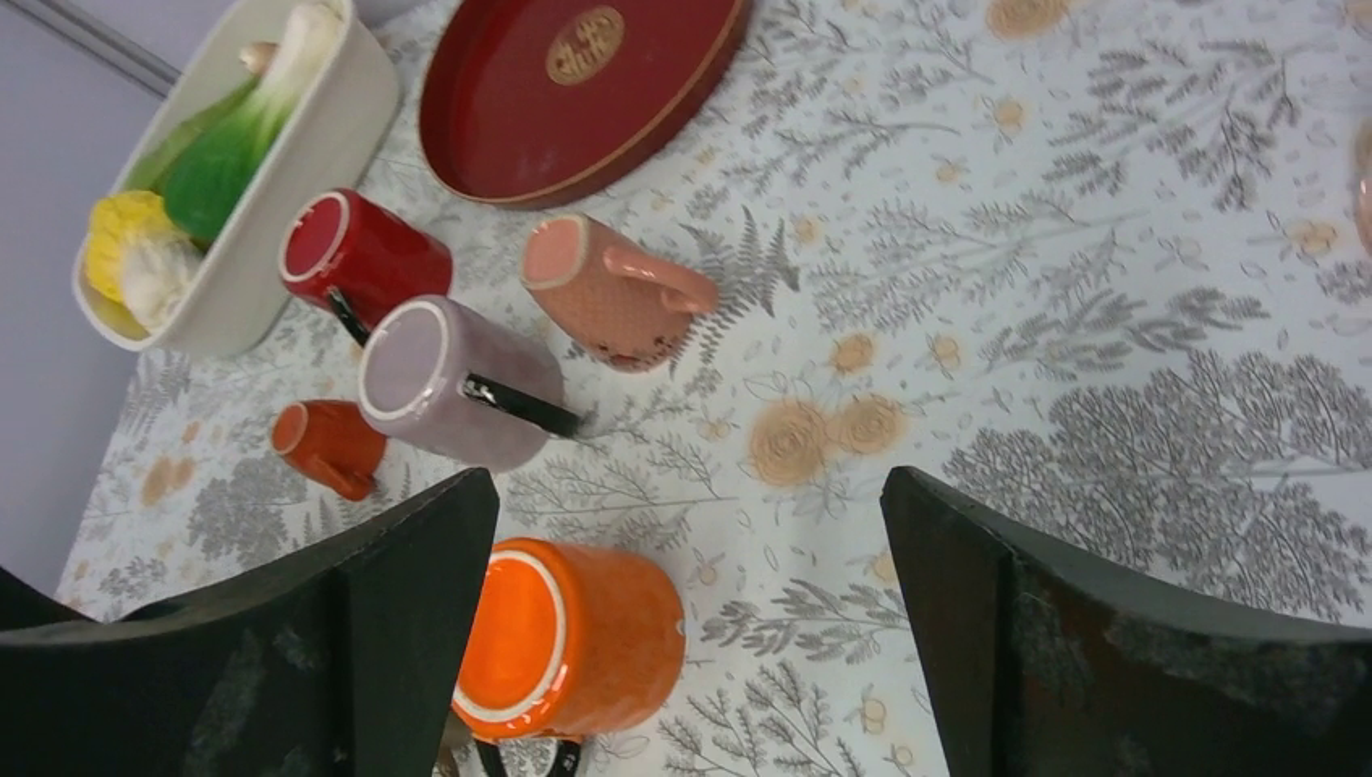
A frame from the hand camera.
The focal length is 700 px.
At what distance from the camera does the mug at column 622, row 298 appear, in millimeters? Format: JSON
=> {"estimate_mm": 361}
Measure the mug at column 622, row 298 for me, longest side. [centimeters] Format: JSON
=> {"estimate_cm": 9.9}
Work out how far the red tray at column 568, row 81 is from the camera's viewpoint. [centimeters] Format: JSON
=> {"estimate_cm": 52.7}
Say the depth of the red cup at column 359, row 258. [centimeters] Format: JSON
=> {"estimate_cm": 46.4}
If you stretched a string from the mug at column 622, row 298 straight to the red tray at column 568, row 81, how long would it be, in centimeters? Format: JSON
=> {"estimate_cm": 25.8}
